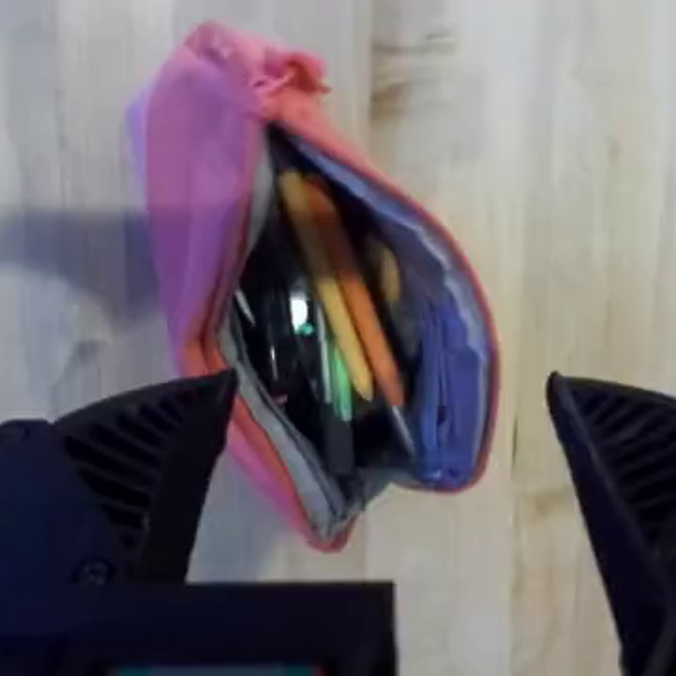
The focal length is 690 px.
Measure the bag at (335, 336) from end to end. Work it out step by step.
Real span ≈ 21.6 cm
Edge pixels: (163, 68), (433, 488)
Span in the image = √((433 - 163)² + (488 - 68)²) = 499 px
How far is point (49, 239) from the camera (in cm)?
30.1
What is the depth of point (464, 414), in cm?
28.7
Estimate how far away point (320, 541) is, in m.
0.289
